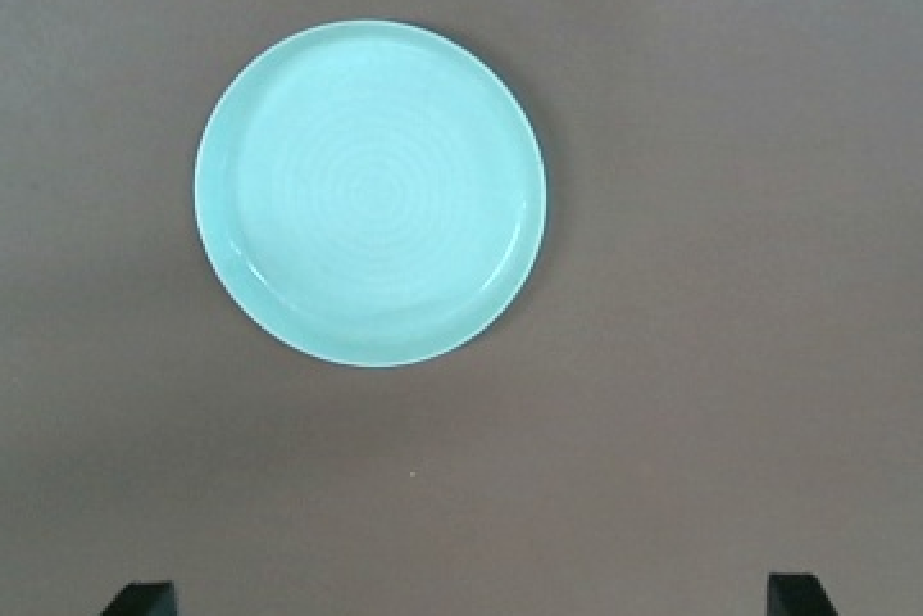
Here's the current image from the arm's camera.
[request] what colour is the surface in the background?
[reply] it's a greyish brown.
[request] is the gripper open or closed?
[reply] it's open
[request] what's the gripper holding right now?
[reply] nothing
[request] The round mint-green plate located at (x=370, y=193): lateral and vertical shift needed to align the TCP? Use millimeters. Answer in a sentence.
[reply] Slide 82 millimetres left and 44 millimetres up.
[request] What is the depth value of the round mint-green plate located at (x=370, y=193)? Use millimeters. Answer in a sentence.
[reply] I'd estimate 536 millimetres.
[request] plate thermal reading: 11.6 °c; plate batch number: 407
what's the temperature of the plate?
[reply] the plate is at 11.6 °c.
